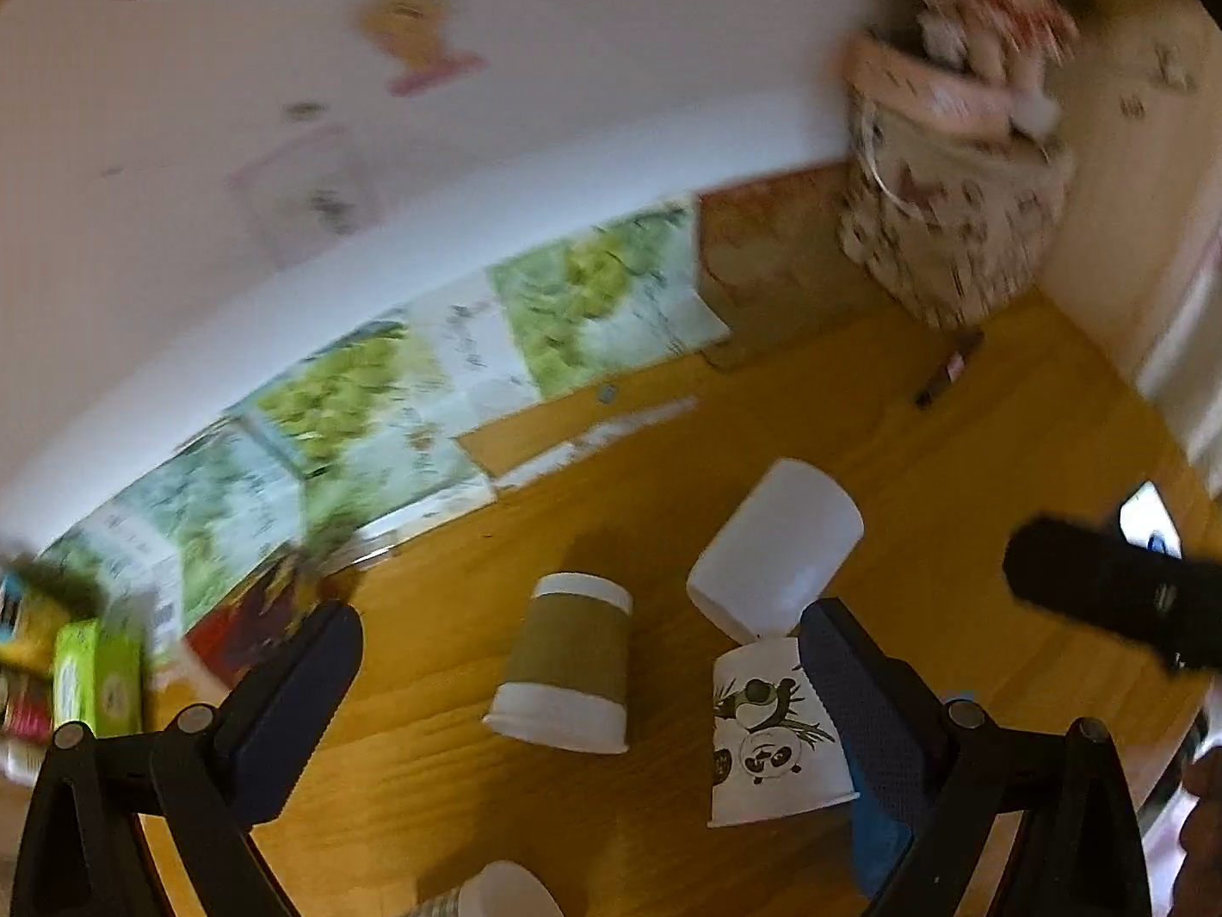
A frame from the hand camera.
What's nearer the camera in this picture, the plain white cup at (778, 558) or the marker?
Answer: The plain white cup
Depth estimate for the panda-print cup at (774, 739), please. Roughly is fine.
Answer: ~19 centimetres
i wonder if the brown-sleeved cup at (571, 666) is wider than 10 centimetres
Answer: No
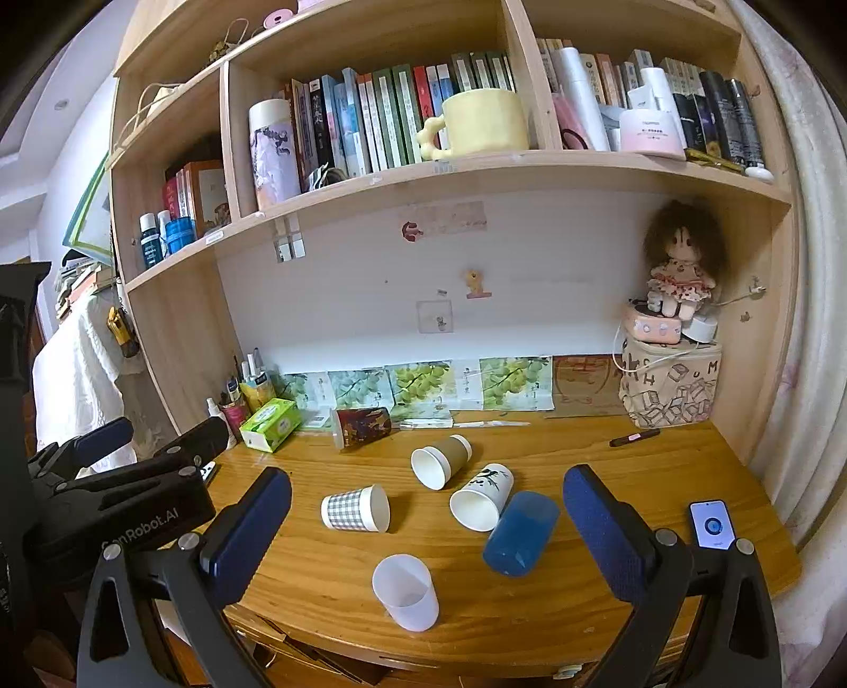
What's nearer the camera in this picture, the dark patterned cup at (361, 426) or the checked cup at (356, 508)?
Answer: The checked cup
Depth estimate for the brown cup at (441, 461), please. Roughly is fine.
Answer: ~48 centimetres
